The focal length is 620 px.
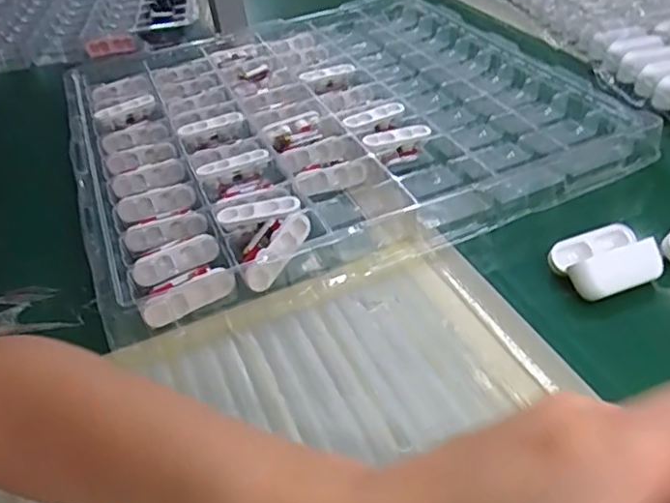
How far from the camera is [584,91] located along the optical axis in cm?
55.2

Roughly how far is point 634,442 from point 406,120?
462mm

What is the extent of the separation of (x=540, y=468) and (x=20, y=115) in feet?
2.57

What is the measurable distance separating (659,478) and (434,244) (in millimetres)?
323

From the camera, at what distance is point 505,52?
0.65 meters

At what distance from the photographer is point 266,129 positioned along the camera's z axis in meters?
0.58

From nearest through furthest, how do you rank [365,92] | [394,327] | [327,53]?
[394,327] → [365,92] → [327,53]

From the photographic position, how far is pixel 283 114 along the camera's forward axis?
608 mm

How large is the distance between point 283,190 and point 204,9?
1.803 feet

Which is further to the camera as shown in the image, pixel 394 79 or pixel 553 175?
pixel 394 79

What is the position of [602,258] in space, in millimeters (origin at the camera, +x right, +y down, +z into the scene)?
(178, 5, 402)

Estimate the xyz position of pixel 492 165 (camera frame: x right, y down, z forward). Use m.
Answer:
(0.137, -0.074, 0.525)

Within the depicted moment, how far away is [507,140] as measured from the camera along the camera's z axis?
56.8cm

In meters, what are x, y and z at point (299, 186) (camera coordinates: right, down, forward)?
(-0.029, -0.053, 0.499)

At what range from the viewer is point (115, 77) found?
74.0 centimetres

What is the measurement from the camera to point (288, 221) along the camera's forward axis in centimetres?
44.0

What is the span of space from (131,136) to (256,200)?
0.647 feet

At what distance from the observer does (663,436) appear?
0.14 m

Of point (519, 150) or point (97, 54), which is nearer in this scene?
point (519, 150)

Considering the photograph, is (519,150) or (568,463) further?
(519,150)

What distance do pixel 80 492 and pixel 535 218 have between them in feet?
1.21

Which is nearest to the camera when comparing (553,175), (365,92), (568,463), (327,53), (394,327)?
(568,463)

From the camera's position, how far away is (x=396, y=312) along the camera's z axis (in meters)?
0.41
